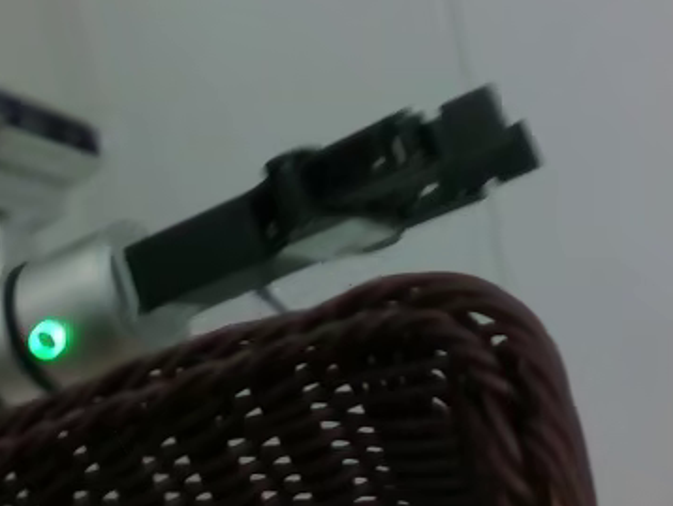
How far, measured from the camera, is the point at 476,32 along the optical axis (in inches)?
27.66

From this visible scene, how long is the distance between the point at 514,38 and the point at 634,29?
79mm

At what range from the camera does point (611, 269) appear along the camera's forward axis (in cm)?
65.9

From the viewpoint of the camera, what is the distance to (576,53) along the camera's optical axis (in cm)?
65.7

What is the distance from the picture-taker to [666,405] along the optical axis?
656 mm

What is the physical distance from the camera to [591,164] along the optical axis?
659mm

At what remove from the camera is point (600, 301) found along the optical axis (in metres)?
0.668

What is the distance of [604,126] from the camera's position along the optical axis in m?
0.650

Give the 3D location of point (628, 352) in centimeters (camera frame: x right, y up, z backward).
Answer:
(16.5, -5.6, -66.4)

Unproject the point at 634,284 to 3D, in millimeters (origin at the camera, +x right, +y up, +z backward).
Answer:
(166, -17, -651)

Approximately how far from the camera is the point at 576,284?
67.7 cm

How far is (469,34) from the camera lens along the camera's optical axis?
2.320 feet

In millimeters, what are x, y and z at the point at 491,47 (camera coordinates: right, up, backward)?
(94, 125, -696)
